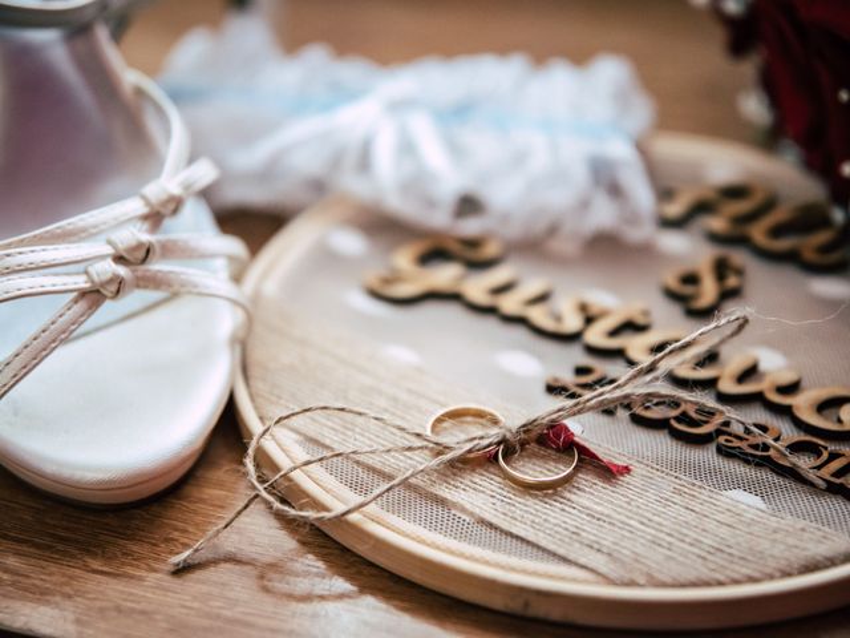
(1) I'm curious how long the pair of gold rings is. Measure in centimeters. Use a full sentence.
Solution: The true length of the pair of gold rings, not its pixel size, is 4.0 centimetres.
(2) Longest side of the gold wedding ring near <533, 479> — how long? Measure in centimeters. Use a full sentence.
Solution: Physically, the gold wedding ring near <533, 479> is about 1.8 centimetres in length.
